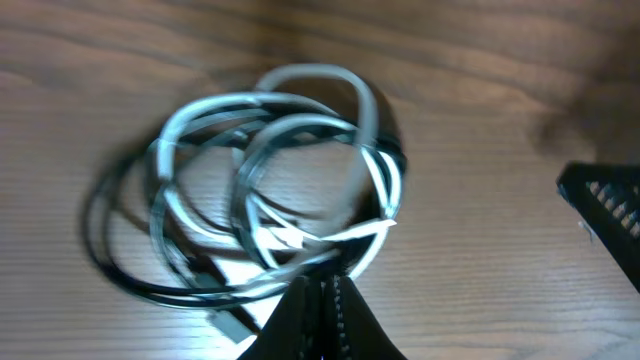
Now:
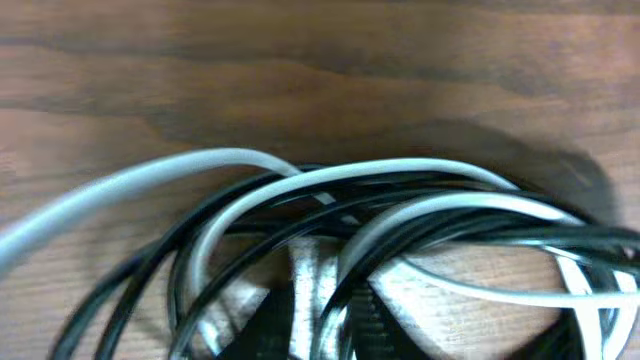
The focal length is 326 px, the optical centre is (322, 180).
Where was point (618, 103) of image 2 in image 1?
[437, 110]
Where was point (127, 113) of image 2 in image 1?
[200, 69]
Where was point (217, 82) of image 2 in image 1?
[251, 63]
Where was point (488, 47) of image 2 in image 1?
[381, 72]
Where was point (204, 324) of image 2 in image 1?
[216, 195]
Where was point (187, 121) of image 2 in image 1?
[231, 80]
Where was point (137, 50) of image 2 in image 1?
[214, 39]
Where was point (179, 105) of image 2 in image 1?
[229, 71]
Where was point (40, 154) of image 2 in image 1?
[145, 82]
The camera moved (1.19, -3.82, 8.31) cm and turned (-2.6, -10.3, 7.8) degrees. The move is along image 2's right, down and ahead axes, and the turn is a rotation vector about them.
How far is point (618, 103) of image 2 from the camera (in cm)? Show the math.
In image 1: (437, 110)
Lens distortion: small
Without the rotation = (437, 110) rotated by (2.6, 10.3, -7.8) degrees = (497, 67)
Parallax in x = 497 - 618 = -121 px
Pixels from centre = 497 - 322 = 175 px
Depth = (focal length * move right - pixels from centre * move ahead) / parallax = (326 * 1.19 - 175 * 8.31) / (-121) = (387.94 - 1454.25) / (-121) = -1066.31 / (-121) = 8.8 cm
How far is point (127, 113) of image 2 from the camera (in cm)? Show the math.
In image 1: (200, 69)
Lens distortion: small
Without the rotation = (200, 69) rotated by (2.6, 10.3, -7.8) degrees = (248, 72)
Parallax in x = 248 - 127 = 121 px
Pixels from centre = 248 - 322 = -74 px
Depth = (focal length * move right - pixels from centre * move ahead) / parallax = (326 * 1.19 - (-74) * 8.31) / 121 = (387.94 - (-614.94)) / 121 = 1002.88 / 121 = 8.3 cm
